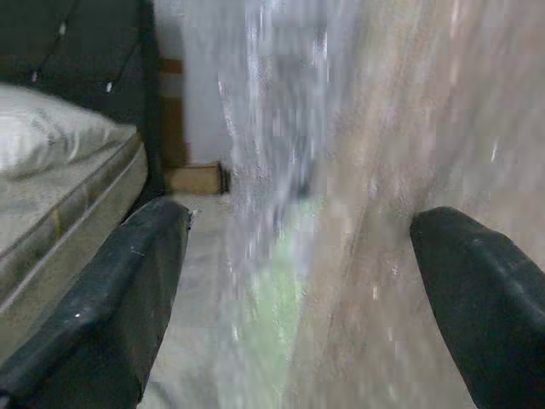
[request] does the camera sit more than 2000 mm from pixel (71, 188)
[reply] no
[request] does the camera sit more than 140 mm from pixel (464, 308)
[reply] no
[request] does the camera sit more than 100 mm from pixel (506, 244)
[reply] no
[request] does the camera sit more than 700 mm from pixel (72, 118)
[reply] yes
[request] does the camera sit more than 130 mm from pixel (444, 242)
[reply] no
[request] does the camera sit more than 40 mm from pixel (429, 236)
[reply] yes
